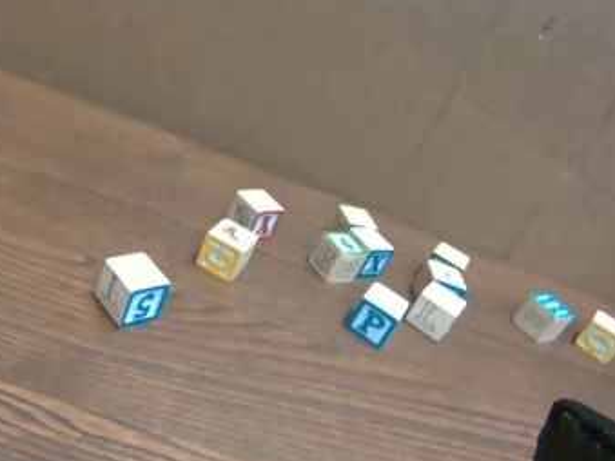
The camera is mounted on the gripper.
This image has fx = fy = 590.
If every pixel's y is replaced by the image height minus y, which side of the whitish cube at (543, 316) does the pale wooden cube at (133, 289) land on, right or left?
1) right
2) left
2)
Claim one: the pale wooden cube at (133, 289) sits left of the whitish cube at (543, 316). Claim two: the pale wooden cube at (133, 289) sits right of the whitish cube at (543, 316). Which claim is false, the second claim or the first claim?
1) the first claim
2) the second claim
2)
Suppose a sound pulse were emitted from the camera. Which would it hit later, the pale wooden cube at (133, 289) or the whitish cube at (543, 316)?
1) the pale wooden cube
2) the whitish cube
2)
In a depth map coloured red for near and blue for far, would the pale wooden cube at (133, 289) be redder than the whitish cube at (543, 316)?
1) yes
2) no
1)
